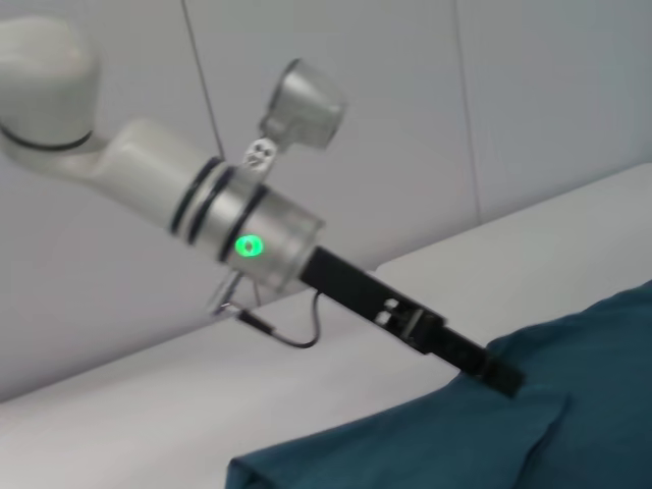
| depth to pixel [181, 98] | 727 millimeters |
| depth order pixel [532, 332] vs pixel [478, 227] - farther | pixel [478, 227] |
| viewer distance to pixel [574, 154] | 1030 millimeters |
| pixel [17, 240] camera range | 684 millimeters |
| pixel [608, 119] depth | 1040 millimeters |
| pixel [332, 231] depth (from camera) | 858 millimeters |
